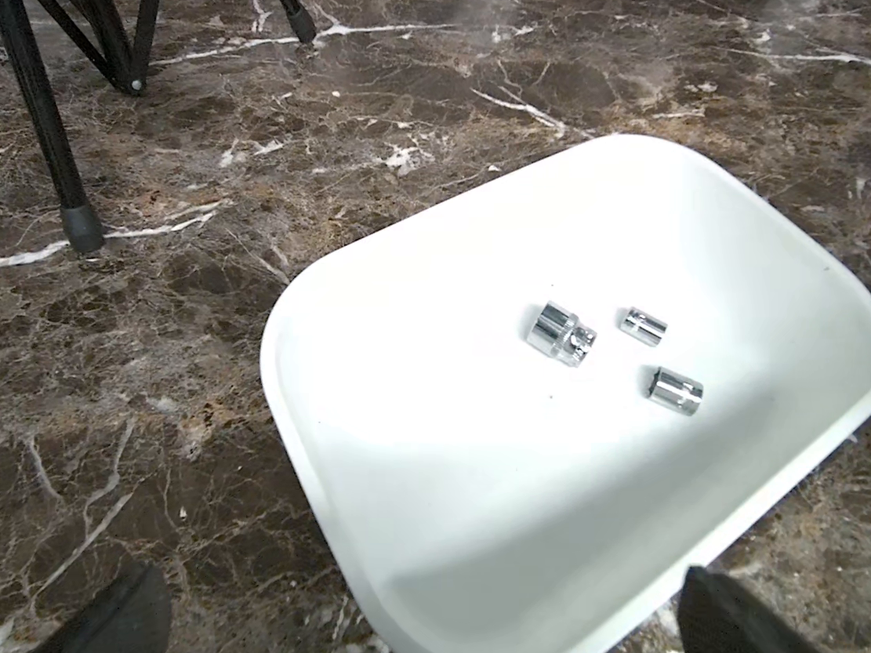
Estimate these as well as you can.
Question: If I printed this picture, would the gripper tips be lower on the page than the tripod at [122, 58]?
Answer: Yes

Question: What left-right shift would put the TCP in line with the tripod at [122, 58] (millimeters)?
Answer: Left by 208 millimeters

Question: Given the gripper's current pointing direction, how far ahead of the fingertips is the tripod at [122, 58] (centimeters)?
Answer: About 32 centimeters

